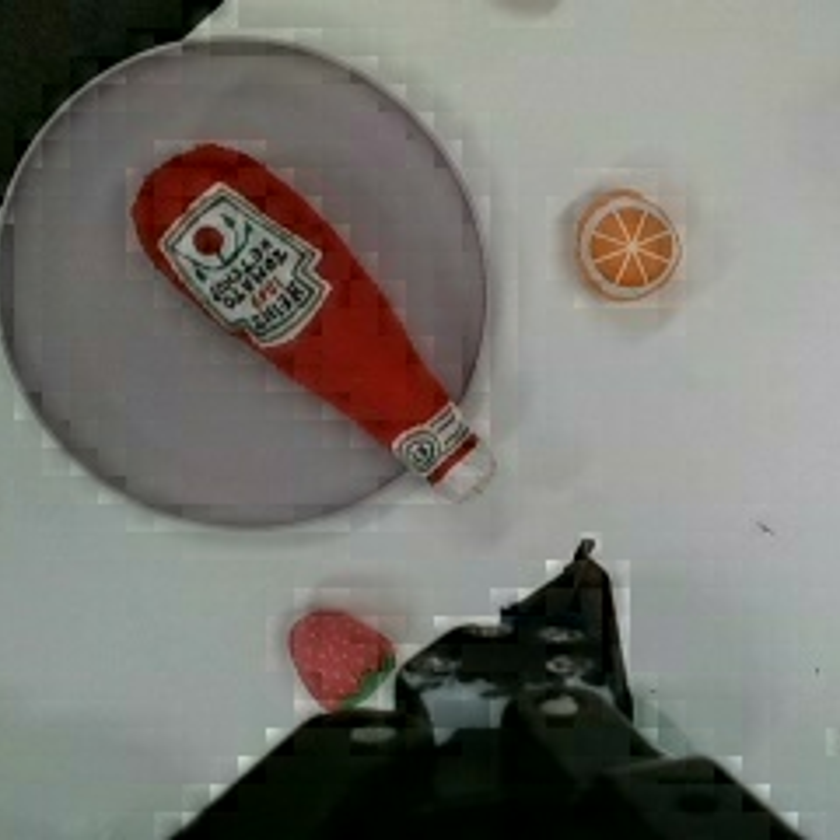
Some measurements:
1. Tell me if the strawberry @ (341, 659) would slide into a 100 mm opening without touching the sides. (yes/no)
yes
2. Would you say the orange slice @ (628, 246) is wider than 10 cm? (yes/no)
no
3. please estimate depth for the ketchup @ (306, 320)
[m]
0.495
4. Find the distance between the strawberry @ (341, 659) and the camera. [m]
0.543
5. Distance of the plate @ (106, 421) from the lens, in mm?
540
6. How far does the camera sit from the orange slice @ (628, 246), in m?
0.544
